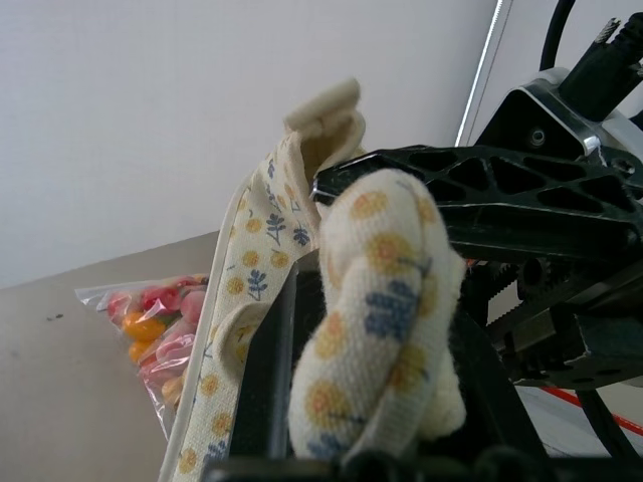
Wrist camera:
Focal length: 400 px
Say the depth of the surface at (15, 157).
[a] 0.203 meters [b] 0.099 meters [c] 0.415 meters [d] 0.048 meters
[c] 0.415 meters
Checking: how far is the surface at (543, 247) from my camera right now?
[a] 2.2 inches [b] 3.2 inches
[b] 3.2 inches
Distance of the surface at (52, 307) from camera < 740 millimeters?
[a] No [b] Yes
[b] Yes
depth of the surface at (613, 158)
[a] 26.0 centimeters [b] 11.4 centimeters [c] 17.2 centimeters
[b] 11.4 centimeters
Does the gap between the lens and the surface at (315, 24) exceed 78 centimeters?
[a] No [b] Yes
[a] No
